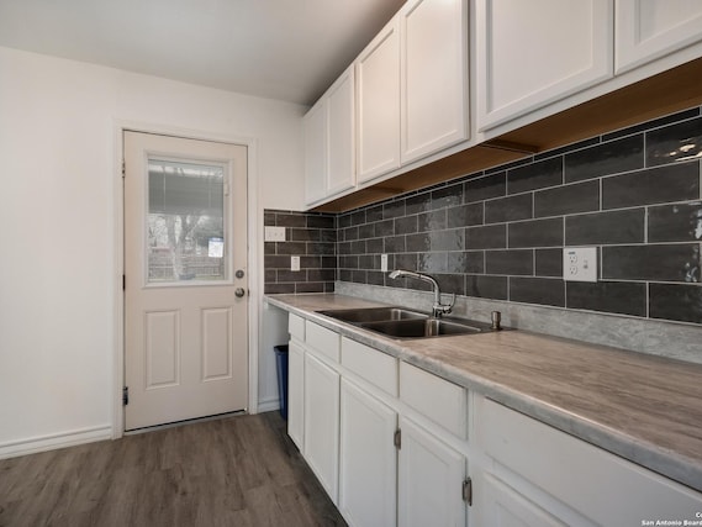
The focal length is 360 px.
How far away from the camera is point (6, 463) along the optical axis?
2074 millimetres

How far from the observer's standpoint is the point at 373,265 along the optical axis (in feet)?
7.96

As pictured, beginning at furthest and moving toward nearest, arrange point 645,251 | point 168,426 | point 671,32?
point 168,426 > point 645,251 > point 671,32

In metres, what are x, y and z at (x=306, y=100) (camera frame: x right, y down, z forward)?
(-0.35, -1.29, 2.83)

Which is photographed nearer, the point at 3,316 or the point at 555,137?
the point at 555,137

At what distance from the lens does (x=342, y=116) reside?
2123 mm

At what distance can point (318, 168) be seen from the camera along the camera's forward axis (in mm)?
2503

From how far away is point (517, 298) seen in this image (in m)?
1.38

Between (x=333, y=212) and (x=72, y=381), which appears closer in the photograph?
(x=72, y=381)

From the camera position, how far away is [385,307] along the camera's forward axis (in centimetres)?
205

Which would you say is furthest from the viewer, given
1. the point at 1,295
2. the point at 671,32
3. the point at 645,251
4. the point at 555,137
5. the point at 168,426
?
the point at 168,426

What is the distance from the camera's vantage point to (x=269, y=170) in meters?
2.79

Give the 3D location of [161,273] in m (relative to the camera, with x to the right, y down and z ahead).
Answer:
(-1.33, 0.07, 2.51)

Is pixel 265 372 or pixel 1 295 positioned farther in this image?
pixel 265 372

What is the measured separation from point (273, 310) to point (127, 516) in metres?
1.46

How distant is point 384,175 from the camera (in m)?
1.74

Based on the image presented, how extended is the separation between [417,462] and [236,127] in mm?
2536

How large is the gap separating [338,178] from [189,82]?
1357mm

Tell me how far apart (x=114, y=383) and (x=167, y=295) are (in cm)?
64

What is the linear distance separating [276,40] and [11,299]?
2.19 m

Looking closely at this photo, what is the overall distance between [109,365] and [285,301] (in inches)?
48.5

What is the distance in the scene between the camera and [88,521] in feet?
5.24

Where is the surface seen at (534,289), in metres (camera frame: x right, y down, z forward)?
(0.68, 0.10, 1.32)
